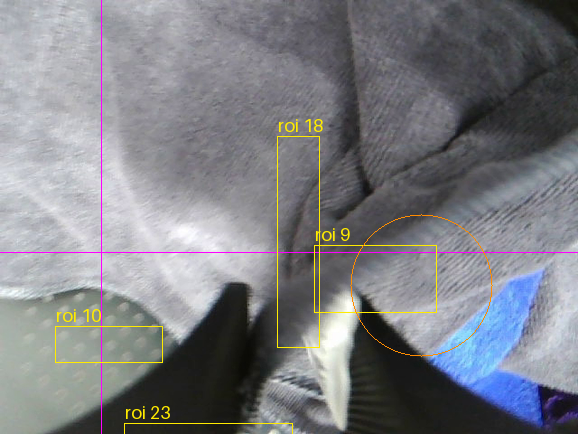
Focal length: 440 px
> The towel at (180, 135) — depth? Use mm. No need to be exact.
About 150 millimetres
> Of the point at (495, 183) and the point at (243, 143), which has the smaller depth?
The point at (495, 183)
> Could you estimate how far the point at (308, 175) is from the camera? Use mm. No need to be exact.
About 140 millimetres
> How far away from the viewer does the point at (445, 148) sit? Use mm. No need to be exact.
About 119 millimetres
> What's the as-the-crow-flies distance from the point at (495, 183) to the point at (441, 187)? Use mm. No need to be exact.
About 13 millimetres
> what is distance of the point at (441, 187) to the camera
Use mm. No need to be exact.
About 116 millimetres
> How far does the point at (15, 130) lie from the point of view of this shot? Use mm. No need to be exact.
About 166 millimetres
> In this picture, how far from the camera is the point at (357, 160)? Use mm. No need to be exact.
About 129 millimetres
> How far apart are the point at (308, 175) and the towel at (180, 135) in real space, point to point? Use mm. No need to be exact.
About 45 millimetres
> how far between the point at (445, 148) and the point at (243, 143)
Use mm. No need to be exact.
About 62 millimetres
